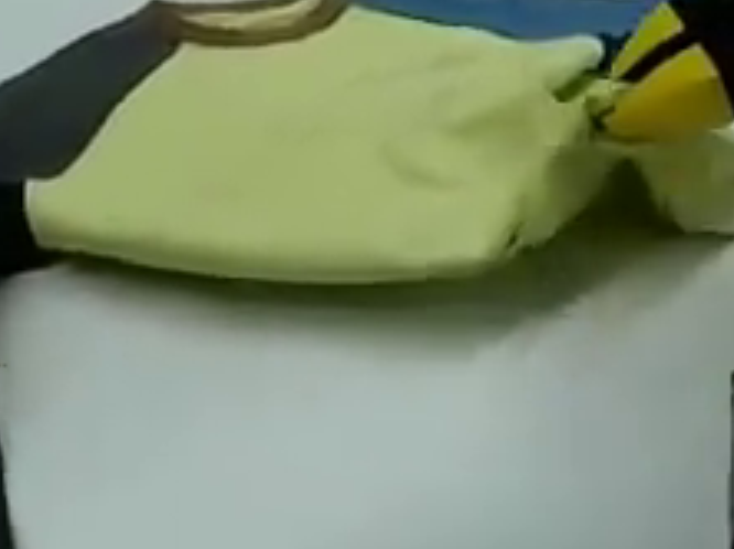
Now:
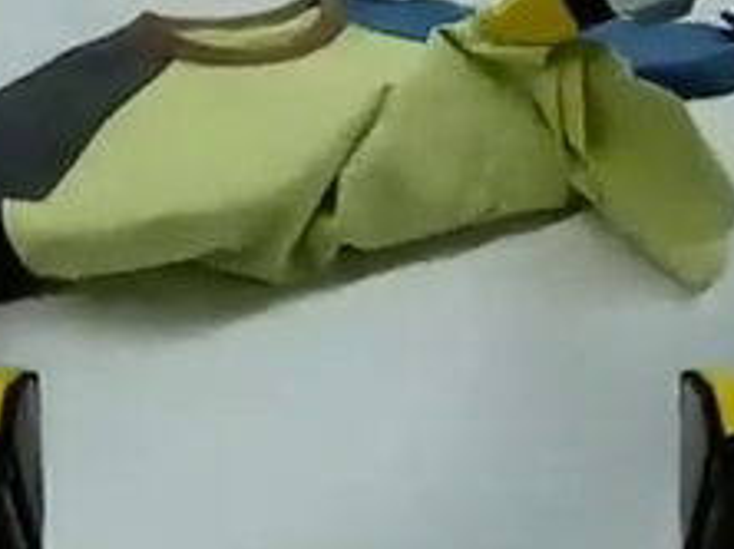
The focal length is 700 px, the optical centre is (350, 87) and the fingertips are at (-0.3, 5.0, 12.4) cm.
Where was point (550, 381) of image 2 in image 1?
[571, 352]
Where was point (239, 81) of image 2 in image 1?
[247, 61]
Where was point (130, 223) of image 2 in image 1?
[147, 198]
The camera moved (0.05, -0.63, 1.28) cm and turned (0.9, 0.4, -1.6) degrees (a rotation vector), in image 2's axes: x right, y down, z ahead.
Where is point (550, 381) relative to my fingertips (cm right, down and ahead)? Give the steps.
Same point in image 1: (571, 352)
Lens distortion: too large to triangulate
Depth by eye ≈ 22.3 cm
Right of the camera ≈ 7.0 cm
Down from the camera ≈ 10.3 cm
Offset = (right, down, depth) - fingertips = (7.0, 10.3, 22.3) - (-0.3, 5.0, 12.4) = (7.3, 5.3, 9.9) cm
Between the fingers? no
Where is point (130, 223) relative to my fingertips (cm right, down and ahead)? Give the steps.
Same point in image 1: (147, 198)
Lens distortion: too large to triangulate
Depth by eye ≈ 23.6 cm
Right of the camera ≈ -7.8 cm
Down from the camera ≈ 4.8 cm
Offset = (right, down, depth) - fingertips = (-7.8, 4.8, 23.6) - (-0.3, 5.0, 12.4) = (-7.5, -0.2, 11.2) cm
Between the fingers? no
